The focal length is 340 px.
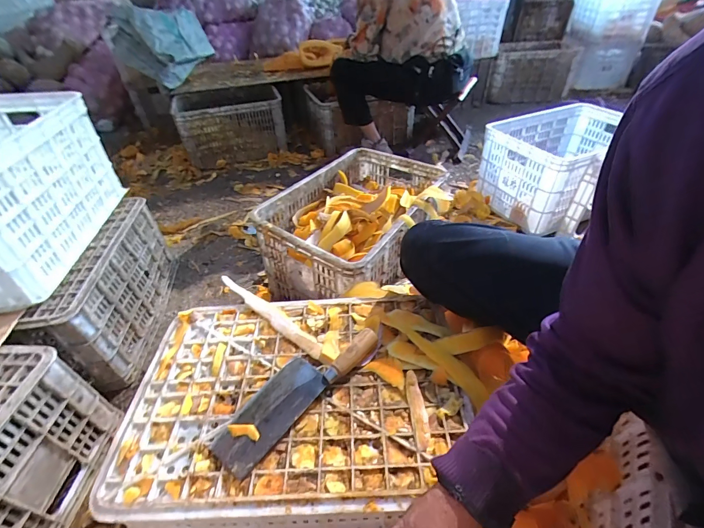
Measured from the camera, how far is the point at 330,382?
20.59 inches

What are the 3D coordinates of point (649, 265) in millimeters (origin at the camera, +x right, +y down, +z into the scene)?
(176, 1, 204)

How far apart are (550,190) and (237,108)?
1.319m

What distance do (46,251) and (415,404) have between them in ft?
2.696

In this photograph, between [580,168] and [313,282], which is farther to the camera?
[580,168]

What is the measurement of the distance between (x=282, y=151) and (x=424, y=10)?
907mm

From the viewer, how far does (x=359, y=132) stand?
178.6 cm

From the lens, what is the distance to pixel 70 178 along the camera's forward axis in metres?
0.829

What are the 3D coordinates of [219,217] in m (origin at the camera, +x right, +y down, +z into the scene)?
(-0.530, -0.188, 1.377)

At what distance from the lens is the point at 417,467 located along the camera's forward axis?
0.439m

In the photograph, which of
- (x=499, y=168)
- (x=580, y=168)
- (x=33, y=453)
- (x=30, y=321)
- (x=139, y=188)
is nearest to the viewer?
(x=33, y=453)

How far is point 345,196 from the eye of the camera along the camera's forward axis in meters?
1.011

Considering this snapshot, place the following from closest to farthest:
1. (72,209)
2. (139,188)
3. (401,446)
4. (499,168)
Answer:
1. (401,446)
2. (72,209)
3. (499,168)
4. (139,188)

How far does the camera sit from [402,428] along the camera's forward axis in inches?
18.84

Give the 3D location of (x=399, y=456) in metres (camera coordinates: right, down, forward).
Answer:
(0.062, 0.253, 0.452)

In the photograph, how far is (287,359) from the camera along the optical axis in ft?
1.865

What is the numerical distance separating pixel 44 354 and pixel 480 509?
29.74 inches

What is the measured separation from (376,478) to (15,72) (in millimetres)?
2589

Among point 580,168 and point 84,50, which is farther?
point 84,50

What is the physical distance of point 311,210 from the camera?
3.412 ft

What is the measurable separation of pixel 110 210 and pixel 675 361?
3.862ft

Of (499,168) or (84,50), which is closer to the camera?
(499,168)

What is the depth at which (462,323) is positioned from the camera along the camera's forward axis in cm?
67.5
